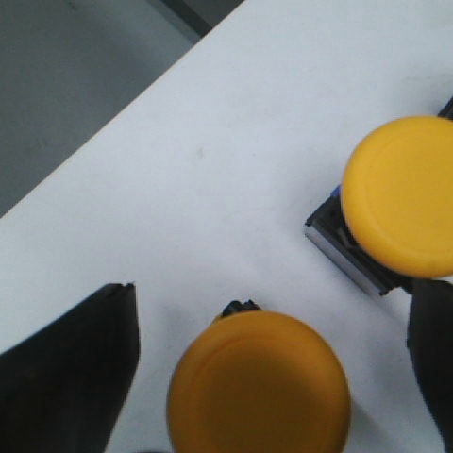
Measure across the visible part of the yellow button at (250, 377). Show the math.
True size: about 3.6 cm
Endpoints: (172, 377), (344, 377)
Apparent size = 344 - 172 = 172 px
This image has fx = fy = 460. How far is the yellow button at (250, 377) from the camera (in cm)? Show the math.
Depth = focal length * true size / apparent size = 460 * 3.6 / 172 = 9.6 cm
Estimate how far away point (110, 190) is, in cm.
18.2
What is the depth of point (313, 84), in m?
0.194
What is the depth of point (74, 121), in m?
0.994
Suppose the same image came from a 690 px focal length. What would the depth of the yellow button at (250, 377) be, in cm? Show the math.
Depth = focal length * true size / apparent size = 690 * 3.6 / 172 = 14.4 cm
